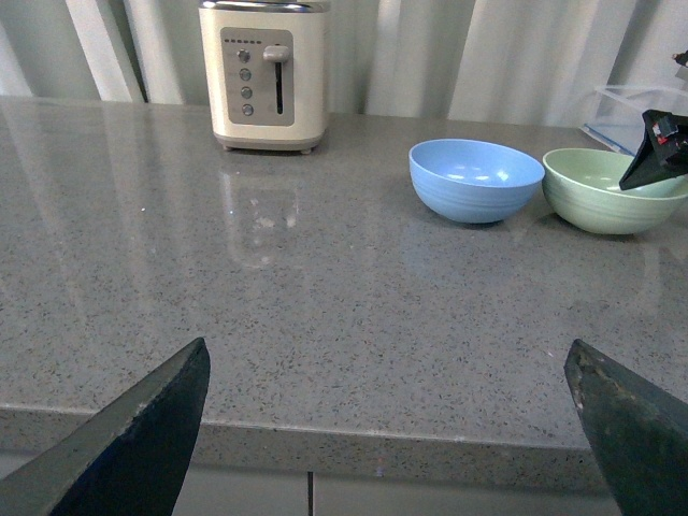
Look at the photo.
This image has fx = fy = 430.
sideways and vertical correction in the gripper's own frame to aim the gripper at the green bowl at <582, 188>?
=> 206 mm right / 63 mm down.
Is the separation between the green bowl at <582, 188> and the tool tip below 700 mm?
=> Yes.
